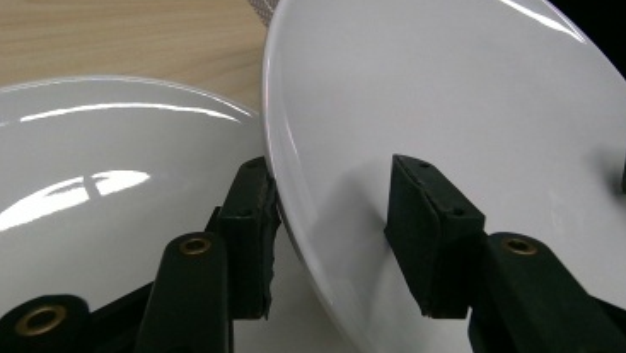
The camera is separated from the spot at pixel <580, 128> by 18.5 cm.
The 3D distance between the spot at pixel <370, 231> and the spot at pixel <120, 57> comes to 16.2 cm.
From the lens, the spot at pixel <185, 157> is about 16.5 cm away.
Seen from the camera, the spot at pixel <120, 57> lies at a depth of 18.5 cm.
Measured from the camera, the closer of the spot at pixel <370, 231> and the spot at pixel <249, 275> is the spot at pixel <249, 275>.
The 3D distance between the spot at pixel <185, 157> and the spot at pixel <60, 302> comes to 11.0 cm.
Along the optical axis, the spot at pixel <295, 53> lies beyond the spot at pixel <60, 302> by 5.4 cm.
